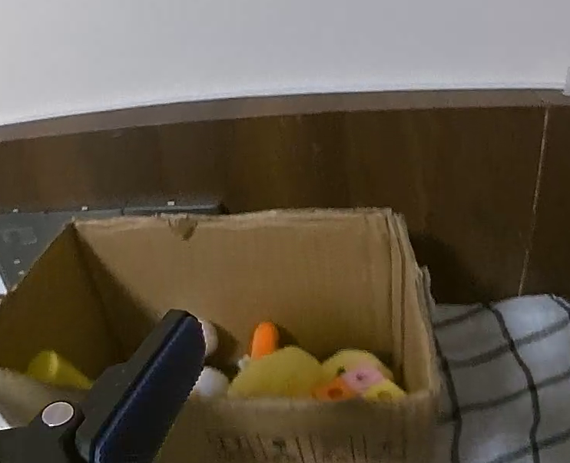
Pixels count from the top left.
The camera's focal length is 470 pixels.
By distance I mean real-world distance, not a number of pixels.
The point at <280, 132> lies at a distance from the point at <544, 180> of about 20.2 centimeters.
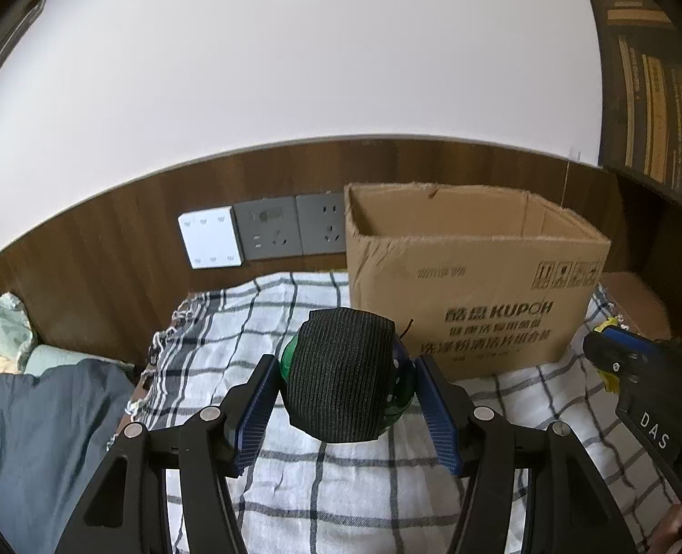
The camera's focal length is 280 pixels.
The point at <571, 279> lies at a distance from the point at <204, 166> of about 42.6 centimeters.
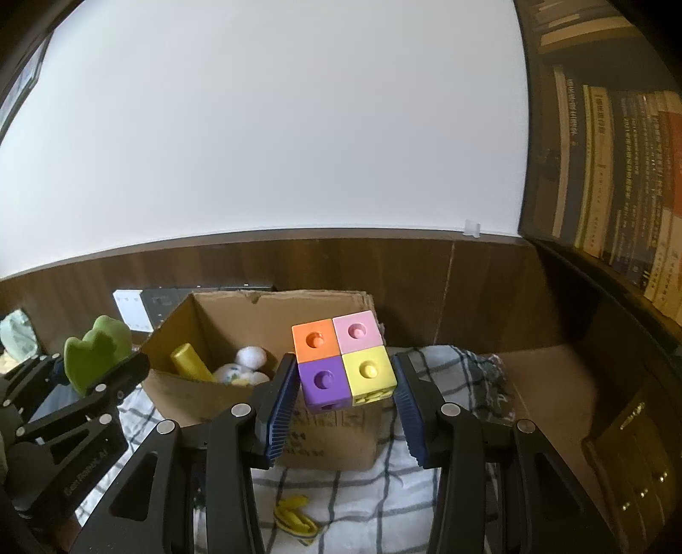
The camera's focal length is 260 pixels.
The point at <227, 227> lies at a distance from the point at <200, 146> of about 13.5 centimeters.
